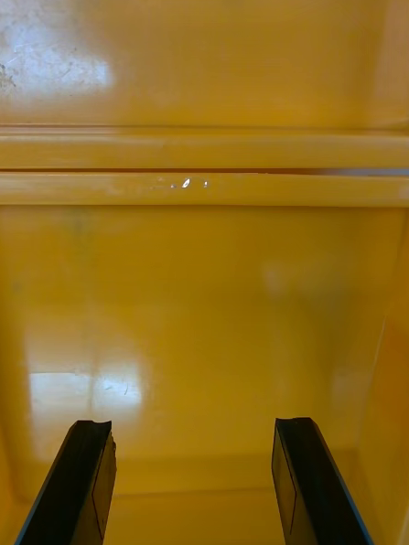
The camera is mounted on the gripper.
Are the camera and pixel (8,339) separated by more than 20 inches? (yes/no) No.
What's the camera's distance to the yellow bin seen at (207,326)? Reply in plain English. Its depth is about 10.6 inches.
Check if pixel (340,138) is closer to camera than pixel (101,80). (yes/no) Yes.
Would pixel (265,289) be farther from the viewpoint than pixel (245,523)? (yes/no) No.
